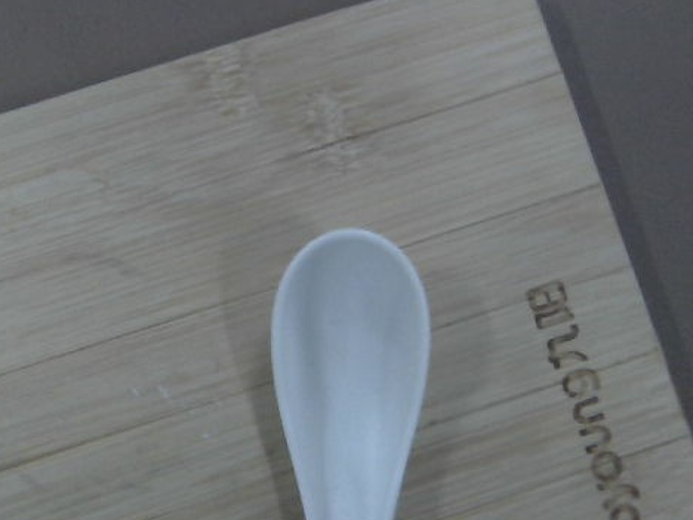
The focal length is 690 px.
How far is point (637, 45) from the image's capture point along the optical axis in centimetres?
20.3

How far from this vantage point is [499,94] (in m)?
0.184

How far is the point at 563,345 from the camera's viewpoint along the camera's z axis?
0.585 feet

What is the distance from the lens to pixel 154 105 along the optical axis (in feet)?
0.578

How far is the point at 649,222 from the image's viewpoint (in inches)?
7.81

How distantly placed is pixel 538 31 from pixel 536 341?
0.081m

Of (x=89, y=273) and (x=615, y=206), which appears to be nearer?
(x=89, y=273)

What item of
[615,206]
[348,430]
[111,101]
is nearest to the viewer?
[348,430]

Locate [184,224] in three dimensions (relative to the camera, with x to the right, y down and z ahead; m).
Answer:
(-0.041, -0.009, 0.174)

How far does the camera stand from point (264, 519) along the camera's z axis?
0.167 metres

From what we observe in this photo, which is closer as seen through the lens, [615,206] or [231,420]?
[231,420]

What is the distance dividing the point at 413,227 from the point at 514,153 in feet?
0.108

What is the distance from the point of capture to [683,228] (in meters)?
0.199

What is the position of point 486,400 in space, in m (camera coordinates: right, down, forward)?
(0.035, 0.036, 0.175)

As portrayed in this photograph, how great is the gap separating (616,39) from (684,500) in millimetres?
127

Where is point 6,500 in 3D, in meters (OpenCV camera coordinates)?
(-0.083, 0.059, 0.163)

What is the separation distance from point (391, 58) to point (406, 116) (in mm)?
16

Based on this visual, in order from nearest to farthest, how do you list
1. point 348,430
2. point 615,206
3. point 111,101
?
point 348,430, point 111,101, point 615,206

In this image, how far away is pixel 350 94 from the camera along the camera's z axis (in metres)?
0.180

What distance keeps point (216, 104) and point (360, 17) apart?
4.4cm

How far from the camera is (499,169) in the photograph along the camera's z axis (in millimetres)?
182

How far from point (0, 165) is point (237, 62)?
66mm
